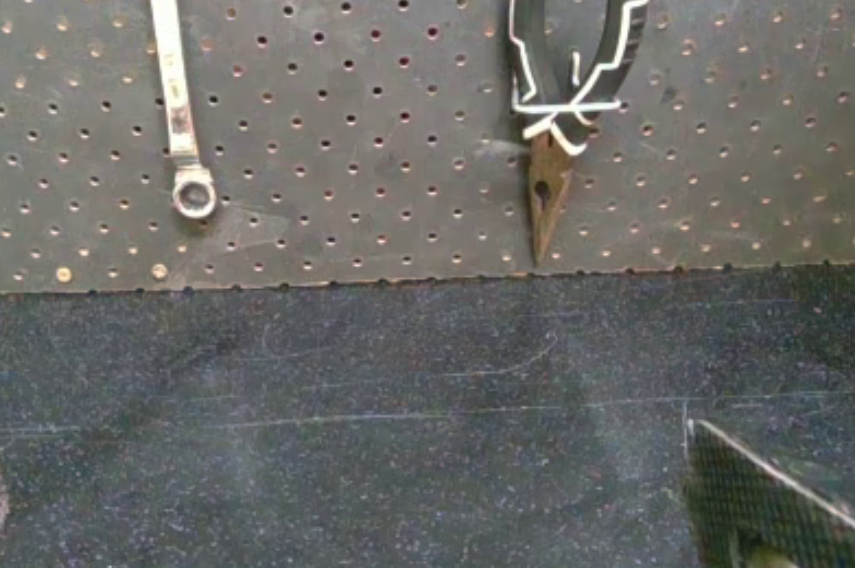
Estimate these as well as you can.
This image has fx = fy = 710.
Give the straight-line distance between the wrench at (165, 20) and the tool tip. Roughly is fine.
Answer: Distance is 25 centimeters.
